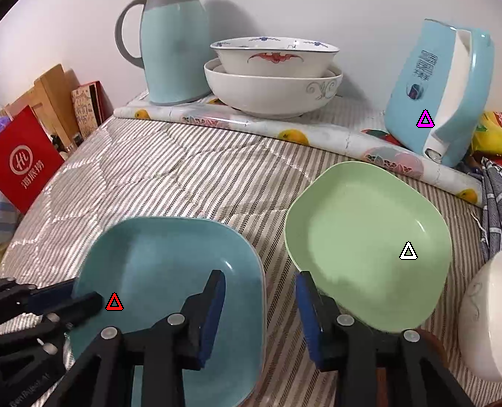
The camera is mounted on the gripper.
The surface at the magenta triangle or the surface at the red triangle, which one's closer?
The surface at the red triangle.
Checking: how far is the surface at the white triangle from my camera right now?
175 mm.
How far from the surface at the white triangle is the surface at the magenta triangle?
174 mm.
